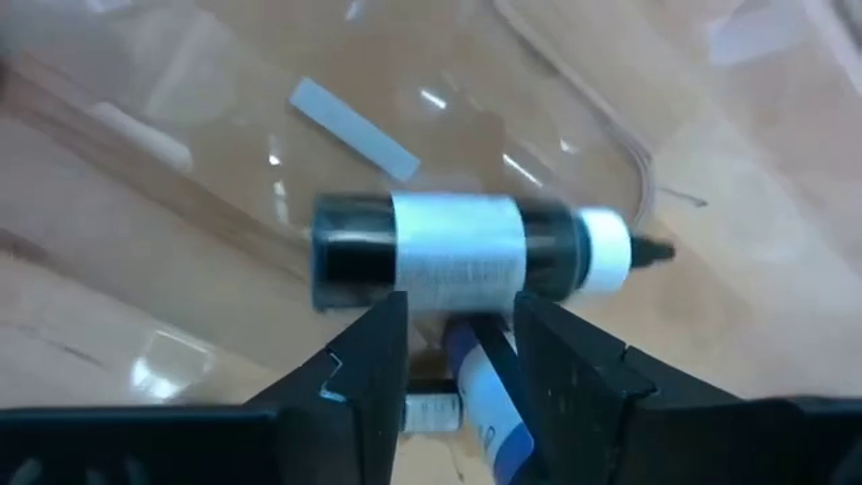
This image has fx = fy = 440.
Would a robot be mistaken if it reported that the printed white label located at <462, 241> appears left of the white cap located at <609, 235> in the camera image?

no

Shifting the white cap located at <609, 235> which way, right or left in the camera view, would widen the horizontal gap between it and the printed white label located at <462, 241>?

right

